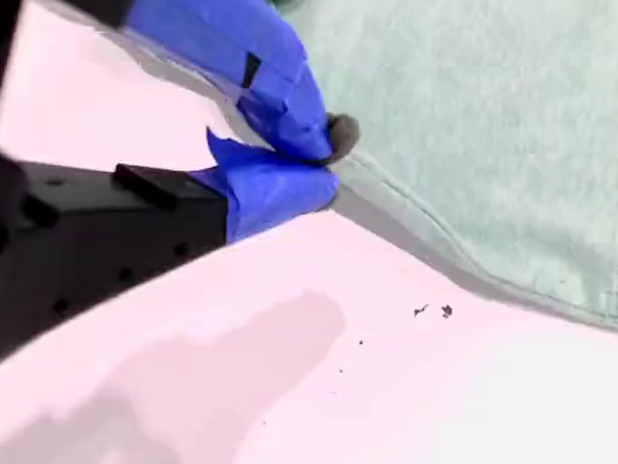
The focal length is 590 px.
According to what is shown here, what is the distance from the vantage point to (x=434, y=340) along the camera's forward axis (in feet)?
0.756

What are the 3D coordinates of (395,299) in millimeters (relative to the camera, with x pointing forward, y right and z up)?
(239, 35, -30)

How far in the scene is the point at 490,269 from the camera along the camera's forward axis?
0.227 metres

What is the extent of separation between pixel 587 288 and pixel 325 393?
10.9cm

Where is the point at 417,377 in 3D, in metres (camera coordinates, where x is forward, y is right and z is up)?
(0.227, 0.042, -0.061)

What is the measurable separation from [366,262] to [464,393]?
0.067 metres

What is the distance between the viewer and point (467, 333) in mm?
229

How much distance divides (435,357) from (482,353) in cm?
1.8

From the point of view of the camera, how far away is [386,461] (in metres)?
0.220

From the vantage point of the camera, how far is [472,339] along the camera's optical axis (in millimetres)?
228

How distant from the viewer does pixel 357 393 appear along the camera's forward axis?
0.230m

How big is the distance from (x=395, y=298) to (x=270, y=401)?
63mm

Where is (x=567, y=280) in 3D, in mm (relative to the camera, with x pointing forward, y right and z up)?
(222, 100, -21)

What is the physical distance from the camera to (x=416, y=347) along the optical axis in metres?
0.231

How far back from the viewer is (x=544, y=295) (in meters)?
0.222

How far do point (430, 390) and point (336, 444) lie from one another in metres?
0.040

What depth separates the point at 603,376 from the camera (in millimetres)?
214
